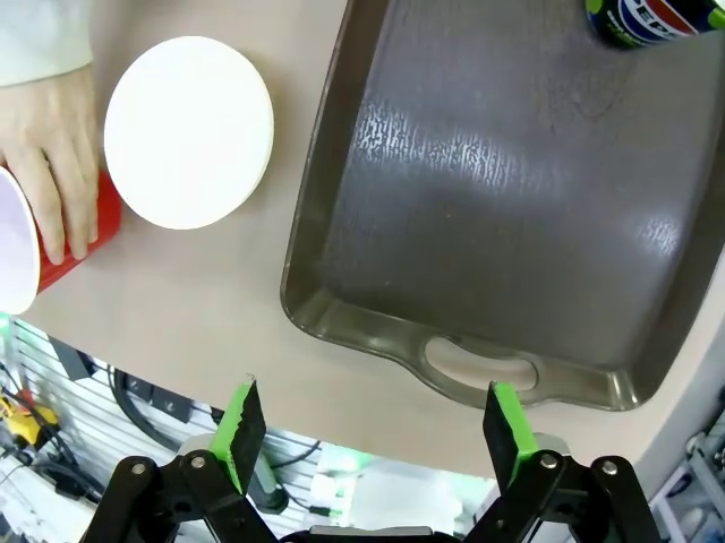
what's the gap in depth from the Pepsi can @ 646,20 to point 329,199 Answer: 11.1 centimeters
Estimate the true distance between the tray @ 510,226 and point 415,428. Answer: 17.7 centimeters
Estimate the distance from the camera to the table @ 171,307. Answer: 30.4 centimeters
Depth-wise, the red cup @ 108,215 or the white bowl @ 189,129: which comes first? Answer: the white bowl
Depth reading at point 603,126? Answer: 22.0 centimeters
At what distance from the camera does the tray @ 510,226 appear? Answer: 25.0 centimeters
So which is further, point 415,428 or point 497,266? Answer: point 415,428
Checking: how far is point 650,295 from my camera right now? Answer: 25.6 centimeters
